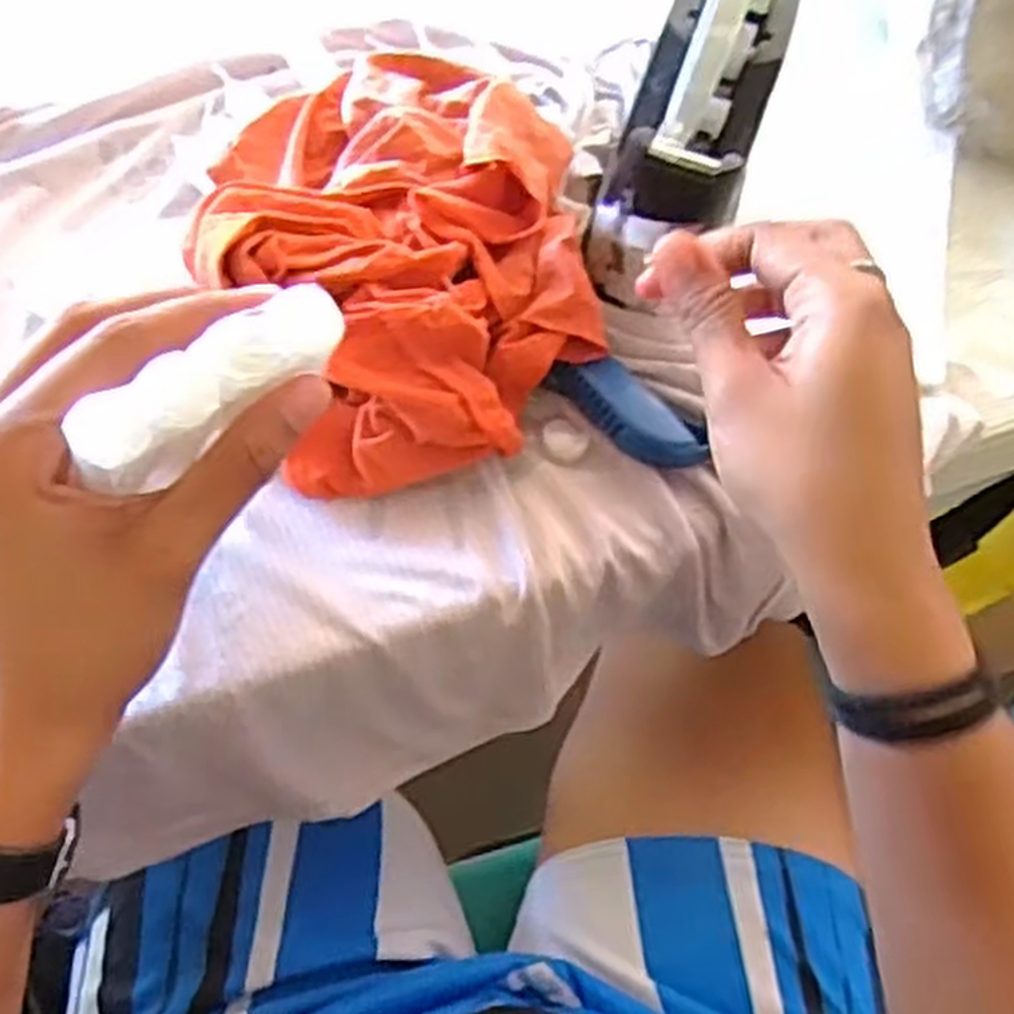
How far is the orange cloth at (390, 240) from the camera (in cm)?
47.1
